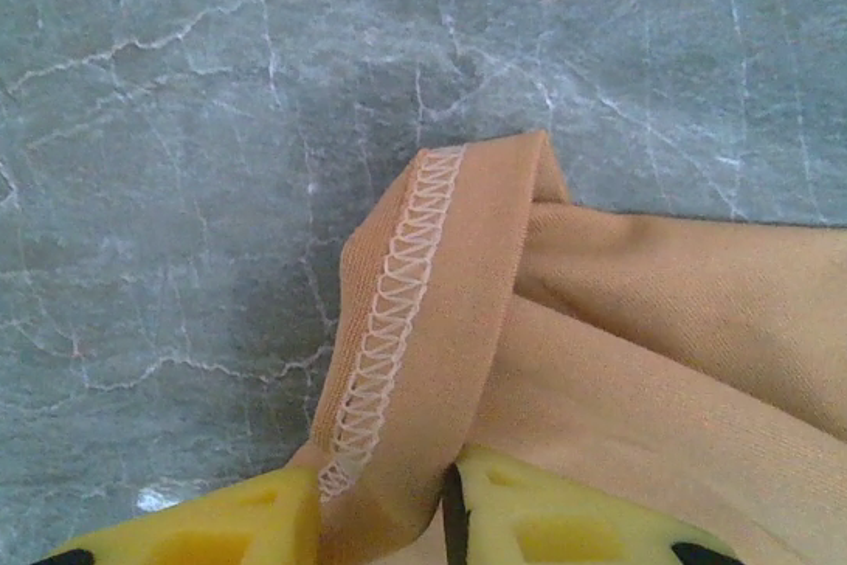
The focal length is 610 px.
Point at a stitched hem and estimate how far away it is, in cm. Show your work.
Pixel: (402, 283)
Edges: (337, 495), (444, 148)
Span in the image = √((444 - 337)² + (495 - 148)²) = 363 px
Physical span ≈ 5.4 cm
Distance = focal length · physical span / span in the image = 610 · 5.4 / 363 = 9.1 cm
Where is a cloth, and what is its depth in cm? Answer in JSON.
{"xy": [681, 367], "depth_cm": 9.9}
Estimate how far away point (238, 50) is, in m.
0.095
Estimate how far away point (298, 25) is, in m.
0.095
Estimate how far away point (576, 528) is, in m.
0.068
